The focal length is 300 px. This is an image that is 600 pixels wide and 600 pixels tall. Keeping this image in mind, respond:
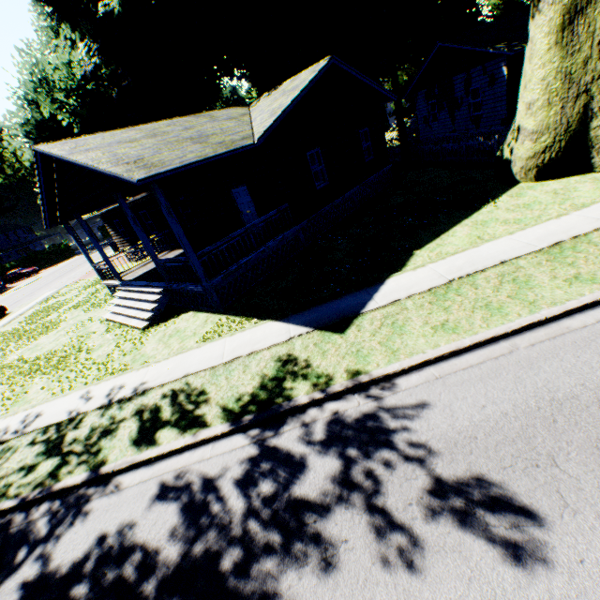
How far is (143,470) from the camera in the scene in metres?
5.26

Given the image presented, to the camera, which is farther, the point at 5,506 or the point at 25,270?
the point at 25,270

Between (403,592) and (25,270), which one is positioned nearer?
(403,592)

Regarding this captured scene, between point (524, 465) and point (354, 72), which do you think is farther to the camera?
point (354, 72)

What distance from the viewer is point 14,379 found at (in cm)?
1080

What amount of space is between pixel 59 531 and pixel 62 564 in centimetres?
68

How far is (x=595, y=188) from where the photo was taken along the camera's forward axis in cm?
898

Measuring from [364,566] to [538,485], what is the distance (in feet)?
6.78

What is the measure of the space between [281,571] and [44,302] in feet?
90.4

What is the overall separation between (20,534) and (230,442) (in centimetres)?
368

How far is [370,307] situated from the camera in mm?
7180

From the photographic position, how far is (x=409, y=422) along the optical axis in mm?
4391

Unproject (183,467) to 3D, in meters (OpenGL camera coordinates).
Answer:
(-1.96, -2.81, -5.03)

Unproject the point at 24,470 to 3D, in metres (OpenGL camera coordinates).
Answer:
(-5.63, -3.48, -6.14)

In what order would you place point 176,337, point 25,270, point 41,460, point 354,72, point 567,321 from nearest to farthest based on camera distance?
point 567,321
point 41,460
point 176,337
point 354,72
point 25,270

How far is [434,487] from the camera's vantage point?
356 cm

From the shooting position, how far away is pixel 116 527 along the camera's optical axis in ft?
14.7

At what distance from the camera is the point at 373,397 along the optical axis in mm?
4992

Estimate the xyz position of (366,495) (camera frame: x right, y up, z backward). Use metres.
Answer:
(0.82, -2.43, -3.72)

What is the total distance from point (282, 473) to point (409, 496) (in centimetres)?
174

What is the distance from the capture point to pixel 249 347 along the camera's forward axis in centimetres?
742

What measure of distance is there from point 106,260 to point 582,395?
16.6 m

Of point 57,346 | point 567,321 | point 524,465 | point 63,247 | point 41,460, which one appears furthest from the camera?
point 63,247
